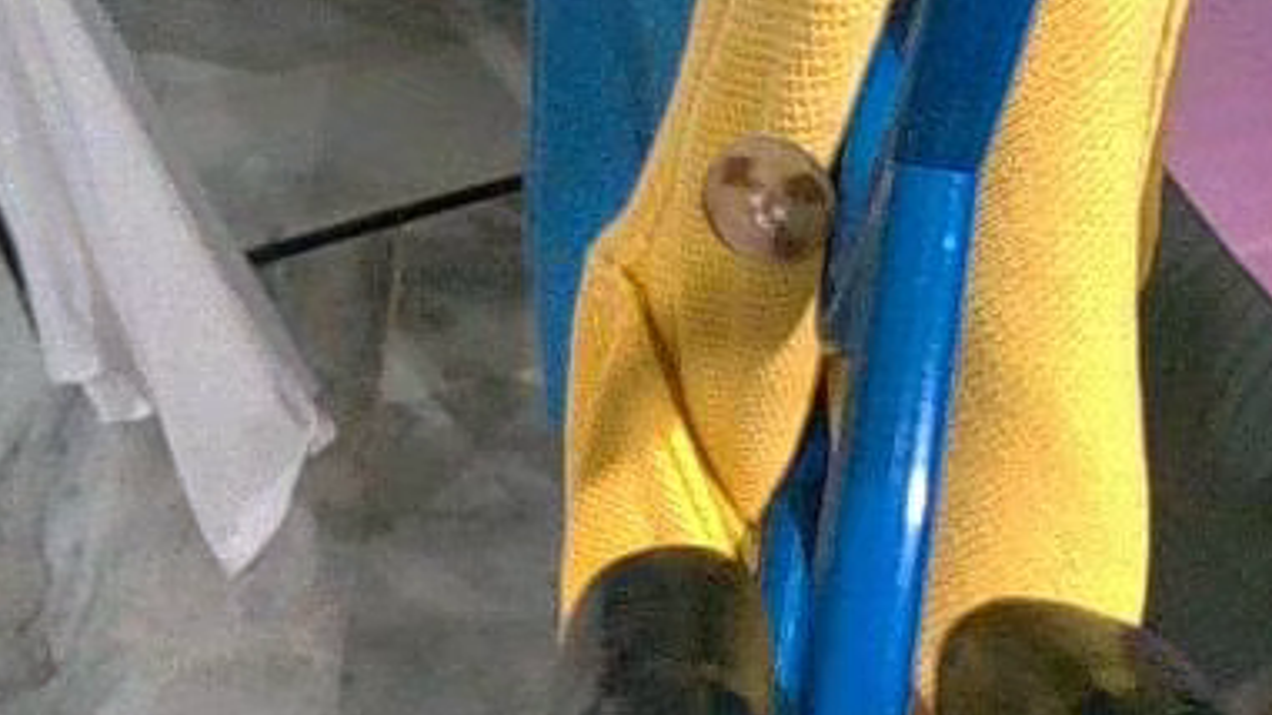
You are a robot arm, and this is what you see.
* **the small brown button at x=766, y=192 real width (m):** 0.011
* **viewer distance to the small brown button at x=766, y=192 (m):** 0.112
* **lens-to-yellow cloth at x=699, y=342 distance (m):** 0.120
